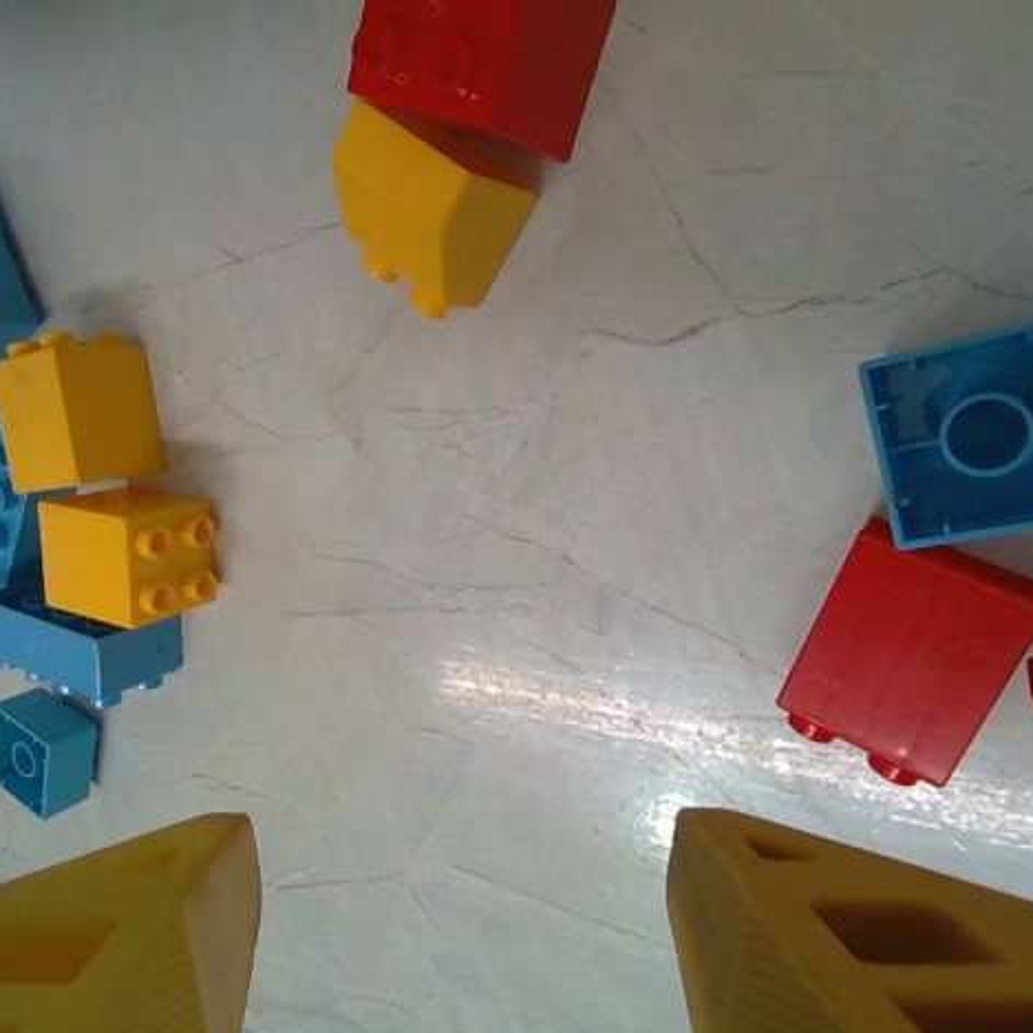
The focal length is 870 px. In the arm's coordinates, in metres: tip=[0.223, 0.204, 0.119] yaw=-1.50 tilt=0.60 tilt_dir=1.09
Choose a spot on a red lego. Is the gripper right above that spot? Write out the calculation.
Red lego: pixel (921, 639)
Where the gripper would land: (715, 624)
Offset right in the image ≈ 0.040 m
Offset up in the image ≈ 0.006 m
Image right, in the arm's axes = (cos(yaw), sin(yaw)) = (cos(-1.50), sin(-1.50)) = (0.071, -0.997)
Image up, in the arm's axes = (-sin(yaw), cos(yaw)) = (0.997, 0.071)
Move = offset right * image right + offset up * image up = 0.040 * (0.071, -0.997) + 0.006 * (0.997, 0.071) = (0.009, -0.039) m
New position = tip + move = (0.223, 0.204) + (0.009, -0.039) = (0.232, 0.165) m
Length of the move = sqrt(0.009^2 + (-0.039)^2) = 0.040 m
Lined up (within 0.02 m)? 0.040 >= 0.02, so no
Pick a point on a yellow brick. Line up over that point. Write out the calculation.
Yellow brick: pixel (76, 407)
Where the gripper would land: (715, 624)
Offset right in the image ≈ -0.168 m
Offset up in the image ≈ 0.048 m
Image right, in the arm's axes = (cos(yaw), sin(yaw)) = (cos(-1.50), sin(-1.50)) = (0.071, -0.997)
Image up, in the arm's axes = (-sin(yaw), cos(yaw)) = (0.997, 0.071)
Move = offset right * image right + offset up * image up = -0.168 * (0.071, -0.997) + 0.048 * (0.997, 0.071) = (0.036, 0.171) m
New position = tip + move = (0.223, 0.204) + (0.036, 0.171) = (0.259, 0.375) m
Length of the move = sqrt(0.036^2 + 0.171^2) = 0.175 m
Already lined up (within 0.02 m)? 0.175 >= 0.02, so no
